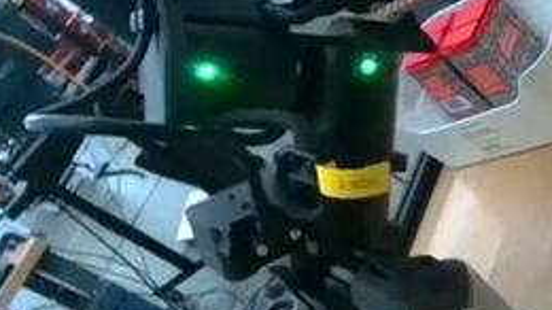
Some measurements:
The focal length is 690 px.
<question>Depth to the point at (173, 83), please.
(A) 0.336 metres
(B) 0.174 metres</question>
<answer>A</answer>
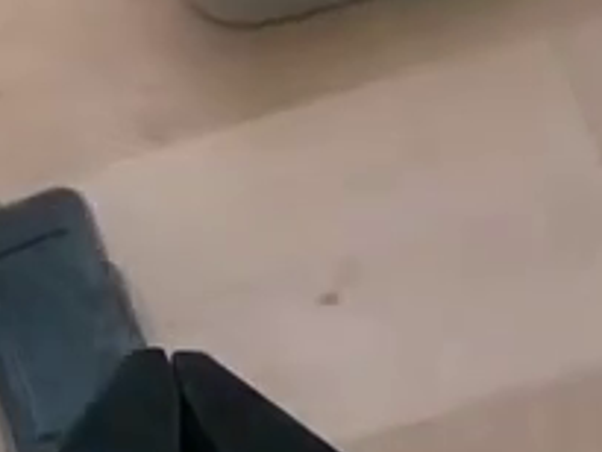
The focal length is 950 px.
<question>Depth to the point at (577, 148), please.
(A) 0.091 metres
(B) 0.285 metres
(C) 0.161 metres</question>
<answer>B</answer>
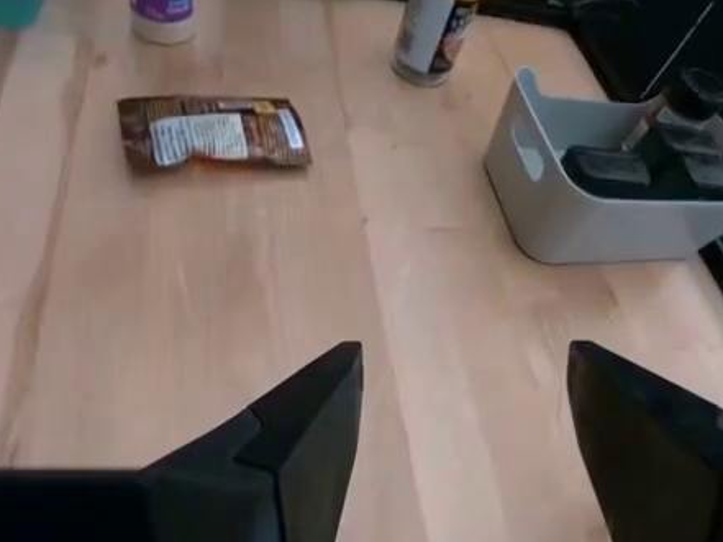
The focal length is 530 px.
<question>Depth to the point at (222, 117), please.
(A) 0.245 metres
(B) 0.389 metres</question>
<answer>B</answer>
